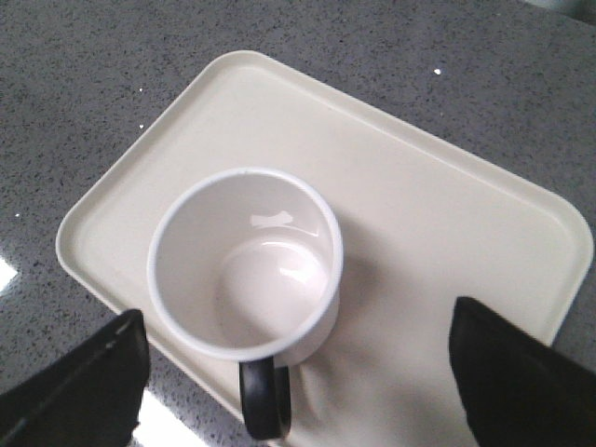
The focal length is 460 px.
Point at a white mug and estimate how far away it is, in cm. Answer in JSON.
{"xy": [245, 264], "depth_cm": 30.8}
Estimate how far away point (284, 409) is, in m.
0.233
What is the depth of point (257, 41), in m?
0.400
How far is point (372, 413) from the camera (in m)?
0.262
